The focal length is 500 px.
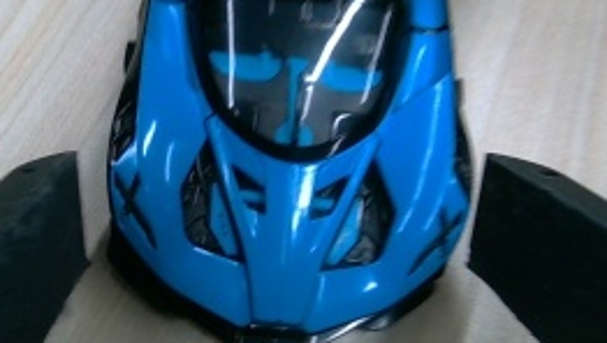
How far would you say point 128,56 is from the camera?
4.59 inches

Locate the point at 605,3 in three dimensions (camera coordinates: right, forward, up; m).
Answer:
(0.082, 0.147, 0.046)

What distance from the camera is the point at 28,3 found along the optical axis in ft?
0.384

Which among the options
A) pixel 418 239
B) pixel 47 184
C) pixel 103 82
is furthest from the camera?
pixel 103 82

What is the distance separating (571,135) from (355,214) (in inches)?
2.72

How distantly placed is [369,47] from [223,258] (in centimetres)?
4.9

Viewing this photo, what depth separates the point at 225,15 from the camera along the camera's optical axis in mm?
94

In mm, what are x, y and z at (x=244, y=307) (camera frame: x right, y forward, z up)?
(-10, 88, -23)

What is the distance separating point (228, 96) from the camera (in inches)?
3.61

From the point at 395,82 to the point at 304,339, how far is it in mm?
50

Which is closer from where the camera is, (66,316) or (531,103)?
(66,316)

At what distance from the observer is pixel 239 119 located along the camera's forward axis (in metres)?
0.091

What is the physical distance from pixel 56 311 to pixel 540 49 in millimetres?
130

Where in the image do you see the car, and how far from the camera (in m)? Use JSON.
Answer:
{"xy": [288, 121], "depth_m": 0.092}

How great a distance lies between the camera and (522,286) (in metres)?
0.085

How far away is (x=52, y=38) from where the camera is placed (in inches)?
4.54

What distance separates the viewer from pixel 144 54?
0.293ft

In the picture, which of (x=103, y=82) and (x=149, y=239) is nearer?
(x=149, y=239)
